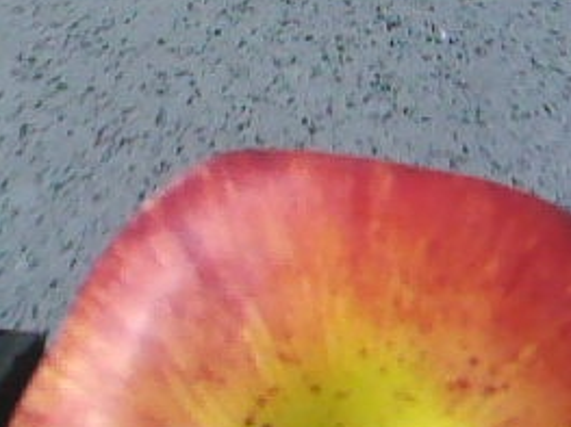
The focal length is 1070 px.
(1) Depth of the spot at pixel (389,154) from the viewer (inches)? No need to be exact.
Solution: 12
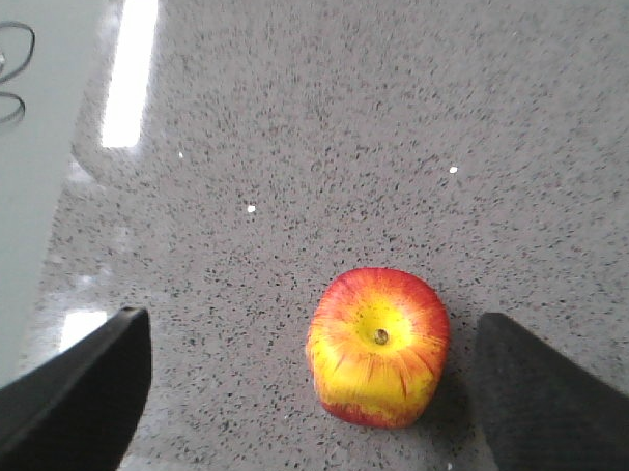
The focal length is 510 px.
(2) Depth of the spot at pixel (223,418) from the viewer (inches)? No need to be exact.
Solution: 11
